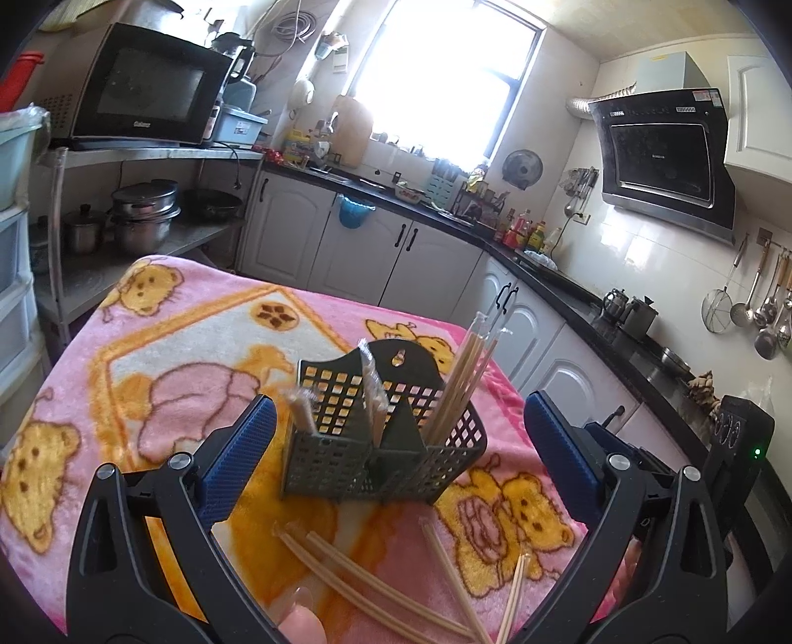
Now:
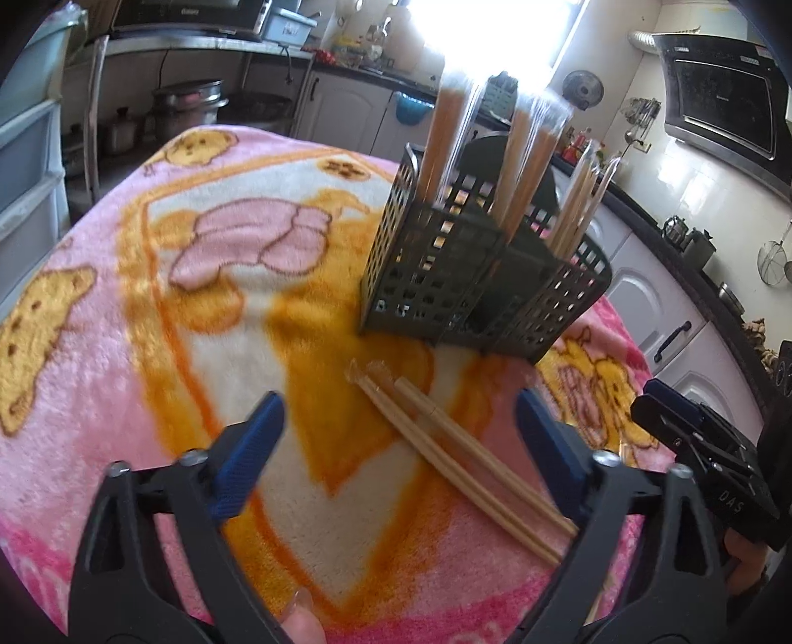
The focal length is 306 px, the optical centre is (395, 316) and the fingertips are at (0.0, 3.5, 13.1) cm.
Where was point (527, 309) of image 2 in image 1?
[411, 476]
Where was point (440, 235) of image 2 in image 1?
[322, 449]
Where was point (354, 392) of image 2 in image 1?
[278, 542]
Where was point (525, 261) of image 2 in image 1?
[398, 454]
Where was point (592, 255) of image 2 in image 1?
[472, 424]
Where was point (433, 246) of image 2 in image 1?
[320, 454]
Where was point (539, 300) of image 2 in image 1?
[419, 471]
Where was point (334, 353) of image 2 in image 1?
[263, 515]
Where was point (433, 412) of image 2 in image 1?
[335, 556]
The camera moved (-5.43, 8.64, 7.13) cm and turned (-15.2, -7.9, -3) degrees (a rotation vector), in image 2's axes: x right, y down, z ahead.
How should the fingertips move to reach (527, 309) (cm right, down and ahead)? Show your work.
Same point in image 1: (411, 476)
Lens distortion: too large to triangulate
Depth by eye ≈ 21.9 cm
Right of the camera ≈ 10.2 cm
Down from the camera ≈ -0.5 cm
From the fingertips = (right, down, depth) - fingertips = (10.2, -0.5, 21.9) - (0.0, 3.5, 13.1) = (10.2, -4.0, 8.8) cm
Is that point where the fingertips would close? no
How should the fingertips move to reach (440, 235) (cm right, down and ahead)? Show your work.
Same point in image 1: (322, 449)
Lens distortion: too large to triangulate
Depth by eye ≈ 17.1 cm
Right of the camera = (x - centre x) * depth / focal length = (440 - 395) * 17.1 / 306 = 2.5 cm
Down from the camera = (y - centre y) * depth / focal length = (235 - 316) * 17.1 / 306 = -4.5 cm
From the fingertips = (right, down, depth) - fingertips = (2.5, -4.5, 17.1) - (0.0, 3.5, 13.1) = (2.5, -8.0, 4.0) cm
Is that point where the fingertips would close? no
